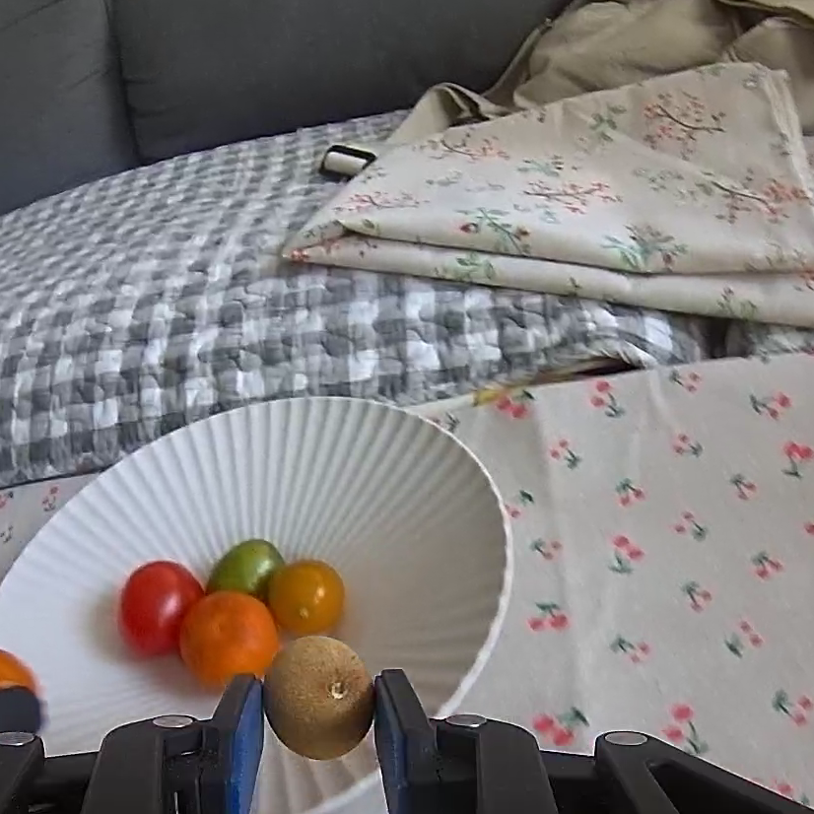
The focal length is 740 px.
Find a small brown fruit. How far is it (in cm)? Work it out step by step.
Position in the image: (316, 683)
Endpoints: (318, 636), (318, 759)
Apparent size = 759 − 636 = 123 px
Actual size ≈ 2.4 cm
Distance = focal length × actual size / apparent size = 740 × 2.4 / 123 = 14.4 cm
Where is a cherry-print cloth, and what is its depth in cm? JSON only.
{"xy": [798, 572], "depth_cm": 22.9}
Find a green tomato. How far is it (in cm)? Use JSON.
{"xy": [250, 563], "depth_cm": 28.9}
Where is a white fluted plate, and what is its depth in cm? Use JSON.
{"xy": [366, 487], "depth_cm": 30.5}
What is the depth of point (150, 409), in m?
0.404
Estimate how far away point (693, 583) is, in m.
0.248
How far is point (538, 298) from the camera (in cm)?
35.7
